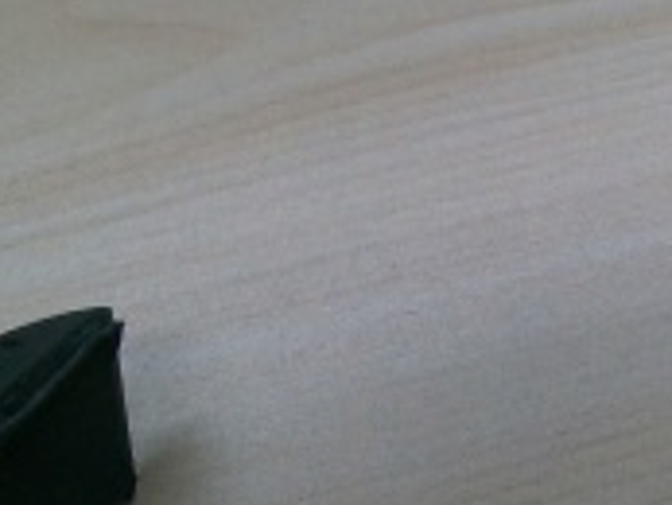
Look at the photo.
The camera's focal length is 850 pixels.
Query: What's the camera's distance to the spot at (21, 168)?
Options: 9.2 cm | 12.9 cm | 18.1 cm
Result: 12.9 cm
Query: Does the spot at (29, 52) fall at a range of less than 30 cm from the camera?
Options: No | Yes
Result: Yes
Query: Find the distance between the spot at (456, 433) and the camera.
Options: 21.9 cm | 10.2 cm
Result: 10.2 cm
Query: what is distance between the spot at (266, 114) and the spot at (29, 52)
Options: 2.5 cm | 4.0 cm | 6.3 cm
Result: 4.0 cm
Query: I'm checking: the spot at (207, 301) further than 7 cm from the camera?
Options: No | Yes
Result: Yes
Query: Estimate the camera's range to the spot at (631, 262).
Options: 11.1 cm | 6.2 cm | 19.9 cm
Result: 11.1 cm
